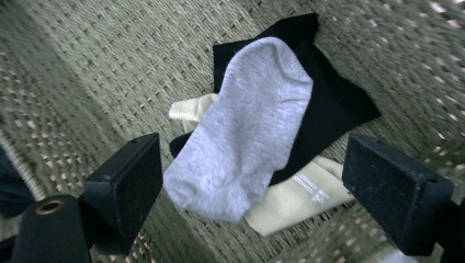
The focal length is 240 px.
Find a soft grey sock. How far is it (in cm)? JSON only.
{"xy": [236, 150], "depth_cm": 15.4}
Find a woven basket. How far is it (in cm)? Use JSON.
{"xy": [105, 58], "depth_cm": 23.2}
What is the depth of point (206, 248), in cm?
21.8
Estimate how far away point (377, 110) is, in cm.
18.8
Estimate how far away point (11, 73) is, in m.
0.227
